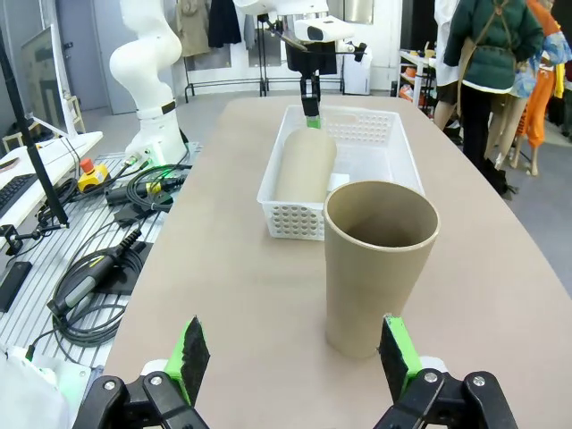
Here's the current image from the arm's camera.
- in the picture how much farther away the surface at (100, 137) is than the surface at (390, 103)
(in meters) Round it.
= 0.15
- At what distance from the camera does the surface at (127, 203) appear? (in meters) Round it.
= 0.78
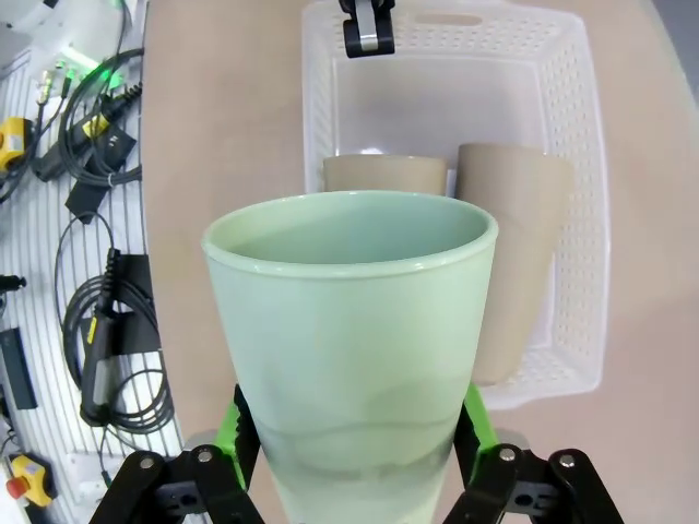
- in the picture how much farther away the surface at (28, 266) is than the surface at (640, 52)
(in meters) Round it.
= 0.22
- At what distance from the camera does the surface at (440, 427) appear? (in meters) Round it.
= 0.10
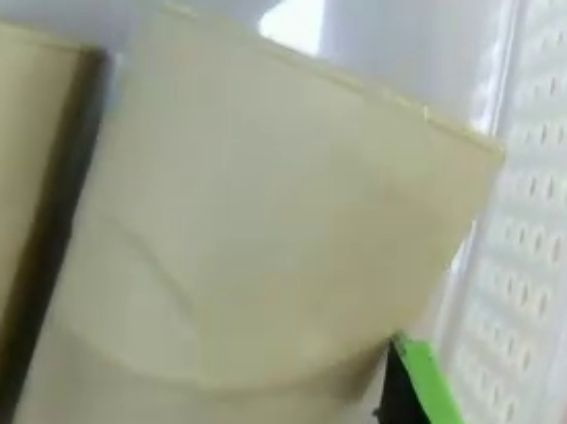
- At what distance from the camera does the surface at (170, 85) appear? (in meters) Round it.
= 0.13
